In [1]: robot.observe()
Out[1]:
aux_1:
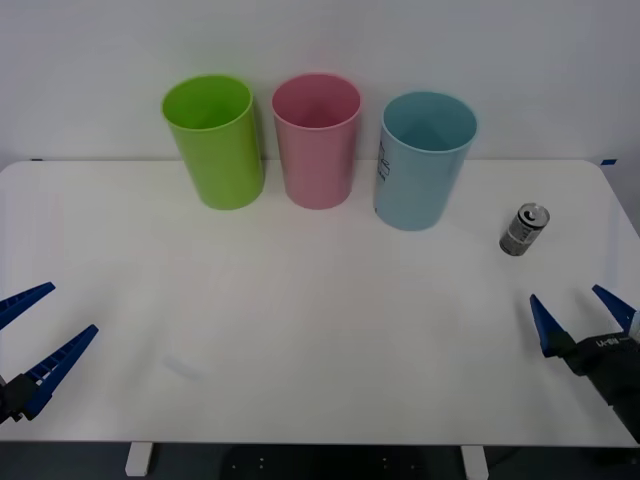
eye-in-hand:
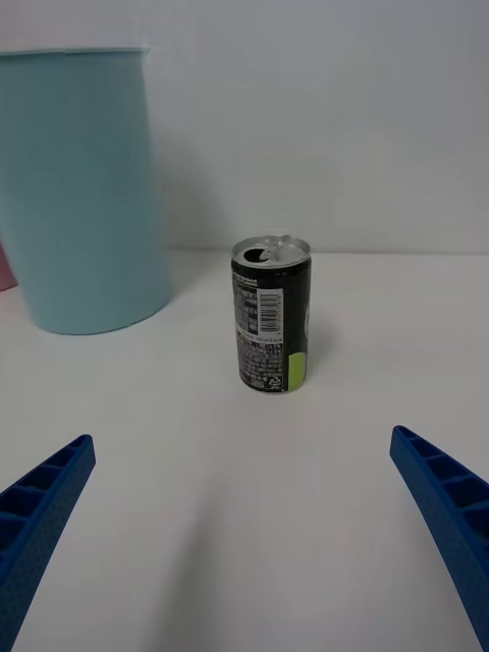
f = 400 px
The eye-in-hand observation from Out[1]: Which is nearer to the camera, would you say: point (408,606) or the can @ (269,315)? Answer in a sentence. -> Point (408,606) sits closer.
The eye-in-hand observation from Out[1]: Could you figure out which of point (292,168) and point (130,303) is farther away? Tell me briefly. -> Looks like point (292,168).
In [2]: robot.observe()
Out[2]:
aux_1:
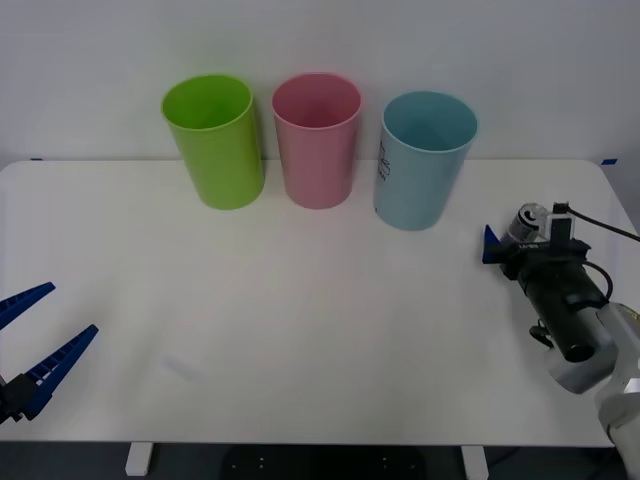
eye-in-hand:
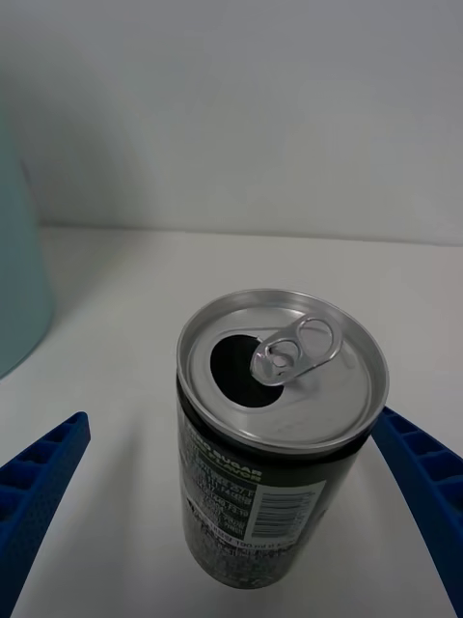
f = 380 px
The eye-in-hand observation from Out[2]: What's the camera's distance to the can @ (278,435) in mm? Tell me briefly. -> 80 millimetres or so.
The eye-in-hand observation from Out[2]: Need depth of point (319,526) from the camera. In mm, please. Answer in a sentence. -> It's 159 millimetres away.
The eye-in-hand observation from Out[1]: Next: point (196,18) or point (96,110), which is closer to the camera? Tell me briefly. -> Point (96,110).
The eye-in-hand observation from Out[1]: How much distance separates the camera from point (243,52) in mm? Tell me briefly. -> Around 411 millimetres.
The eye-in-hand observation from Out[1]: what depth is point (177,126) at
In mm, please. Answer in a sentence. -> Its depth is about 459 millimetres.
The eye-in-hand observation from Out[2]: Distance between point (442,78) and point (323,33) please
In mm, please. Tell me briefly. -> About 92 millimetres, straight-line.
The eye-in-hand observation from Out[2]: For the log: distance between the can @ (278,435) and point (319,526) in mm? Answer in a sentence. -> My estimate is 106 millimetres.
